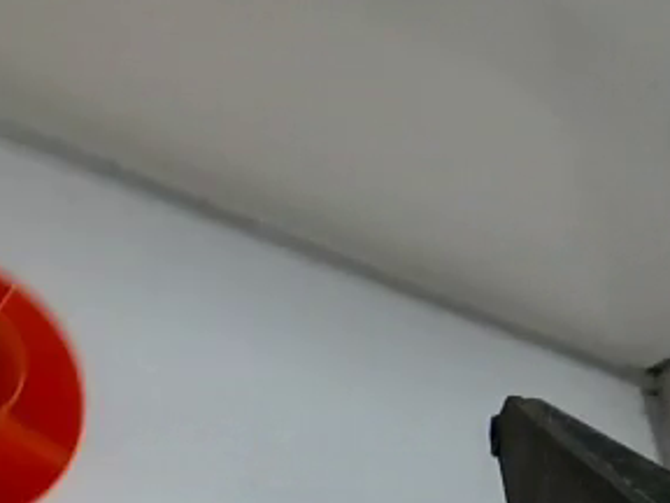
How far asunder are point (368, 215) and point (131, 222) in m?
0.209

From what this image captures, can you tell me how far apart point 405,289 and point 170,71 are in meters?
0.318

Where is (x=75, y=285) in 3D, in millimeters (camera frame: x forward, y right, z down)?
(620, -180, 23)

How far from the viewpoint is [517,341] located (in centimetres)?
91.9

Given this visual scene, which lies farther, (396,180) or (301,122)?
(396,180)

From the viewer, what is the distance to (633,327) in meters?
0.962

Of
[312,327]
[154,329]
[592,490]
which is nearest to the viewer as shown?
[592,490]

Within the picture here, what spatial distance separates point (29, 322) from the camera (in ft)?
1.569

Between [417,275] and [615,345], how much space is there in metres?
0.268

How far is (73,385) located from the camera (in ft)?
1.559

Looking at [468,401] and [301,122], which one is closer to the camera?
[301,122]

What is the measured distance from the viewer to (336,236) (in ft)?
2.650

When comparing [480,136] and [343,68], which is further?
[480,136]

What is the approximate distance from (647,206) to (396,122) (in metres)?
0.248

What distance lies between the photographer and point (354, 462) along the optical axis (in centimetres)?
69.7

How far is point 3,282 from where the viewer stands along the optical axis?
0.470 m

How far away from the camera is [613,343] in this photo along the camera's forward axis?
986mm

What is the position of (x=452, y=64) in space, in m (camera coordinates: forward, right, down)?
(0.655, 0.081, -0.130)

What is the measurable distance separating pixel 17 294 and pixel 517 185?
438 mm

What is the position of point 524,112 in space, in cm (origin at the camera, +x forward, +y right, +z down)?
(69.8, 13.9, -10.2)

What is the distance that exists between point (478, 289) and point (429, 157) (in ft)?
0.661

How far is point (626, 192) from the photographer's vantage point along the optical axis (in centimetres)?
78.3

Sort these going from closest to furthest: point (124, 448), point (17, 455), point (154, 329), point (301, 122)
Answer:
1. point (17, 455)
2. point (124, 448)
3. point (154, 329)
4. point (301, 122)
